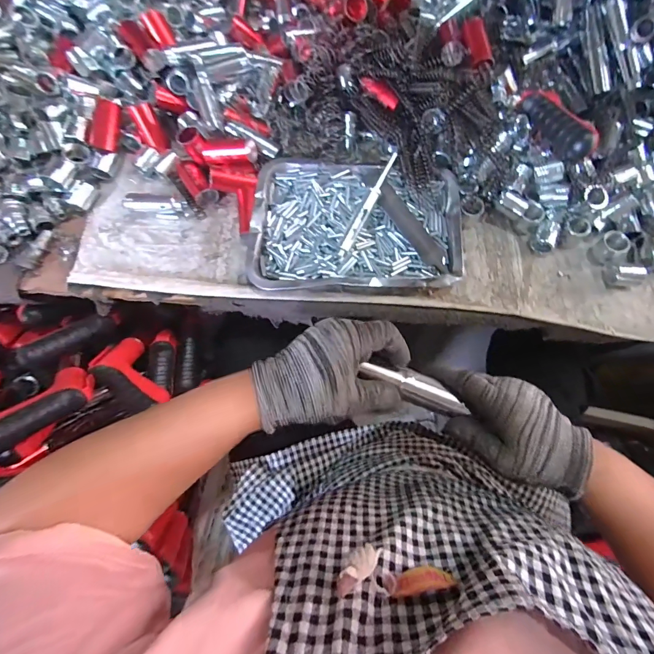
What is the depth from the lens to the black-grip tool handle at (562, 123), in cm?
43.4
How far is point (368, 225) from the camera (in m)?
0.439
